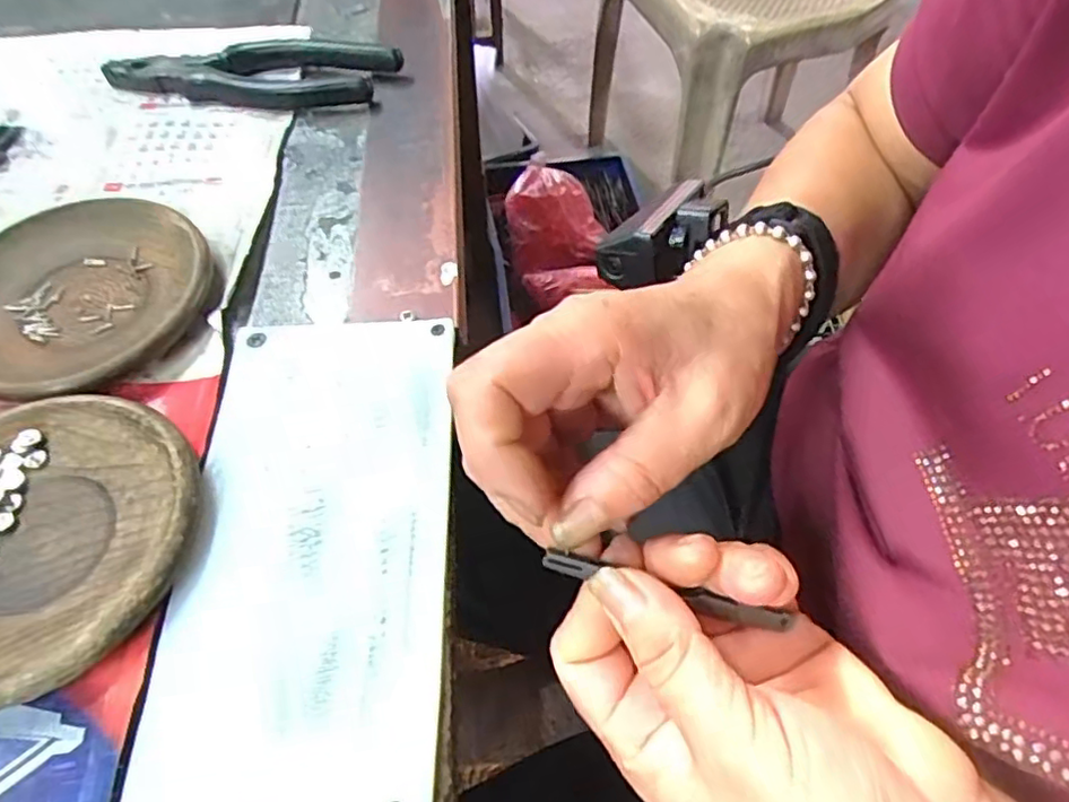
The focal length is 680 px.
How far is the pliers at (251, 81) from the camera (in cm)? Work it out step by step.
Edges: (102, 73), (398, 73)
Physical span parallel to the image plane: about 17.5 cm
Span in the image = 398 - 102 = 296 px
Depth = focal length * physical span / span in the image = 680 * 17.5 / 296 = 40.2 cm
